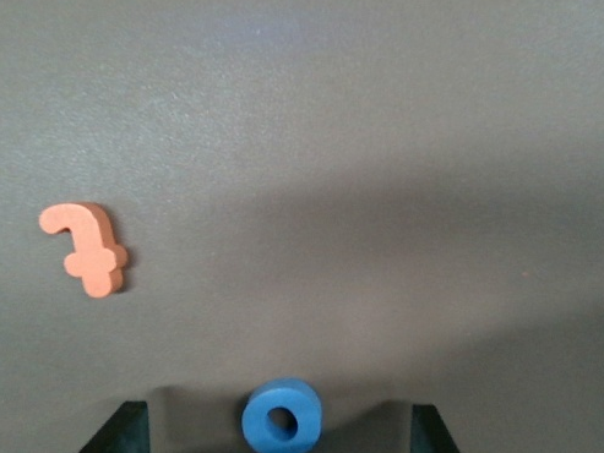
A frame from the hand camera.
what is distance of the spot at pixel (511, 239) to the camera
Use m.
About 0.144 m
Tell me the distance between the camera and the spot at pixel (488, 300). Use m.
About 0.146 m
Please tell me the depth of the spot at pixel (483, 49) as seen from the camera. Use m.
About 0.139 m
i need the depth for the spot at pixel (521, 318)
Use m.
About 0.146 m
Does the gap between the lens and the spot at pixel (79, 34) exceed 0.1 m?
Yes
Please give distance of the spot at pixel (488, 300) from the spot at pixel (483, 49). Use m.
About 0.076 m
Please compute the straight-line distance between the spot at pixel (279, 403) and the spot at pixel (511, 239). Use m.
About 0.088 m
